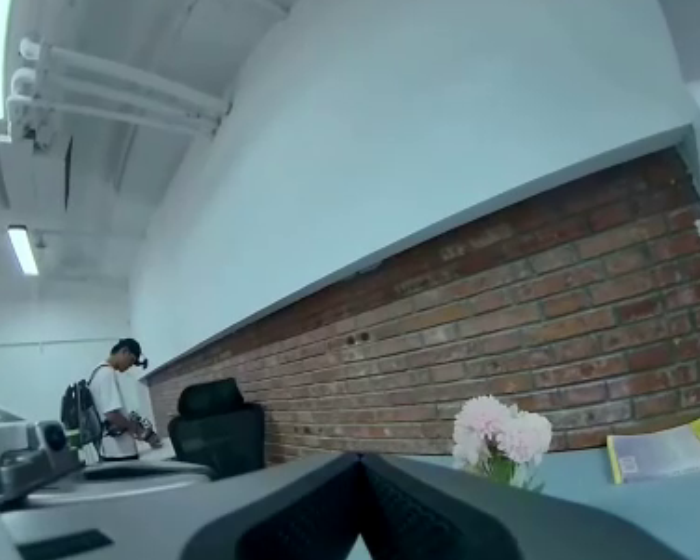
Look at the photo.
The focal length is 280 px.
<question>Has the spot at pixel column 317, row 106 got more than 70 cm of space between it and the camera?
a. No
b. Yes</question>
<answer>b.</answer>
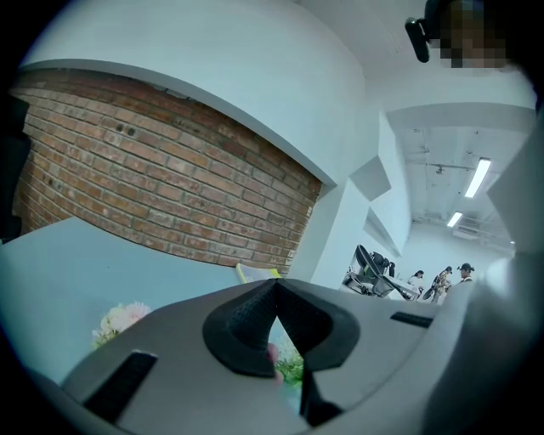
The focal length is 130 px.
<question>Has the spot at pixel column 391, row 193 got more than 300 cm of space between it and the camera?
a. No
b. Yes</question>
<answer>a.</answer>
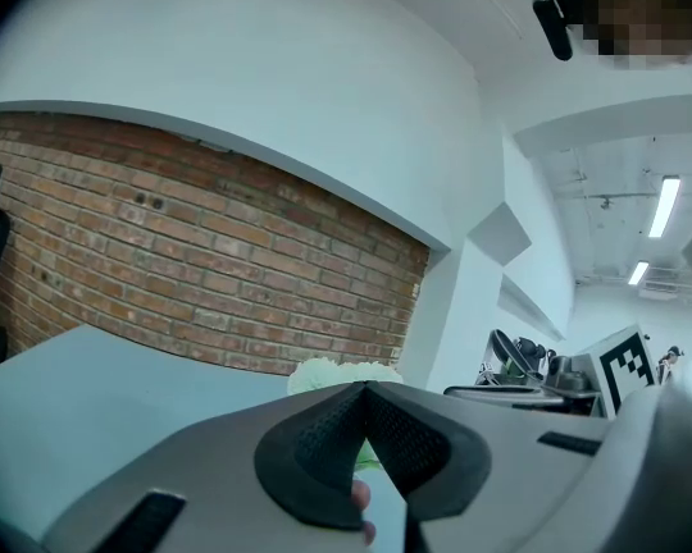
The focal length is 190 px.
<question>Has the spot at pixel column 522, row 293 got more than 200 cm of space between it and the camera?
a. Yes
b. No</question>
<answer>b.</answer>
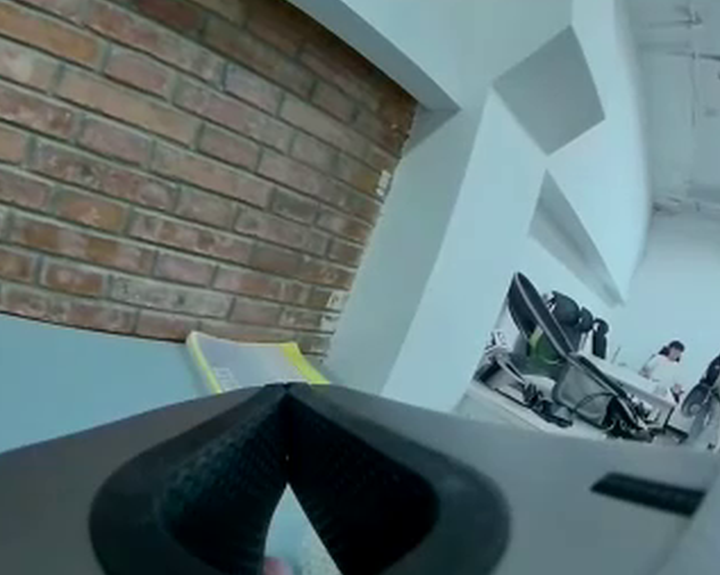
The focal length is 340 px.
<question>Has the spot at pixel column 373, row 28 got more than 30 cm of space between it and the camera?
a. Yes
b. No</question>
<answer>a.</answer>
